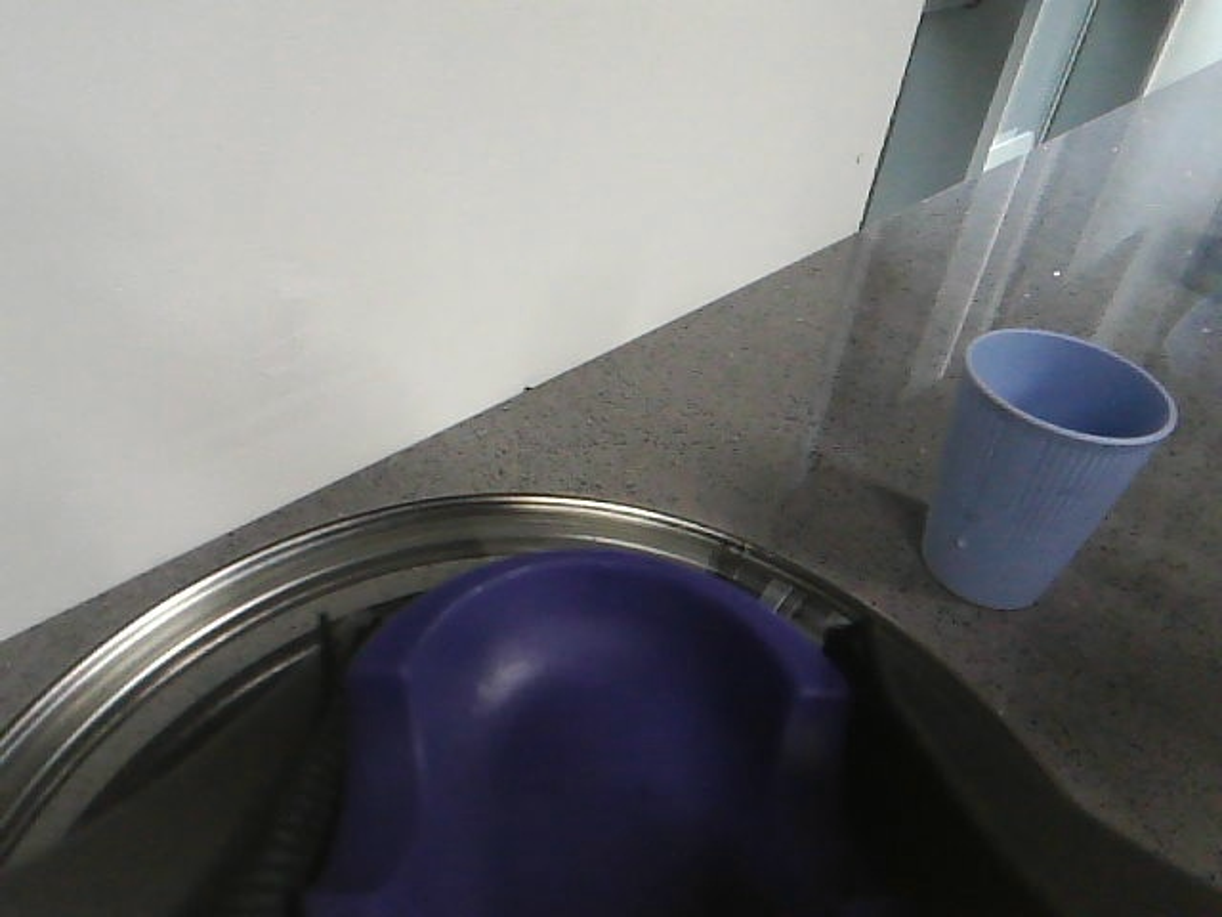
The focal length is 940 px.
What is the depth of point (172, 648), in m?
0.168
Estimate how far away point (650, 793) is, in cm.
11.3
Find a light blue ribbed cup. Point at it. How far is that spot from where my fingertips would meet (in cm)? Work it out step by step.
Where the fingertips would meet: at (608, 688), depth ≈ 11.6 cm
Light blue ribbed cup: at (999, 530), depth ≈ 39.3 cm
Forward = object depth - fingertip depth = 39.3 - 11.6 = 27.7 cm
Right of the fingertips ≈ 16.1 cm
Down from the fingertips ≈ 1.2 cm
Straight-line distance = sqrt(forward^2 + right^2 + down^2) = sqrt(27.7^2 + 16.1^2 + 1.2^2) = 32.1 cm
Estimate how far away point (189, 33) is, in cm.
29.7
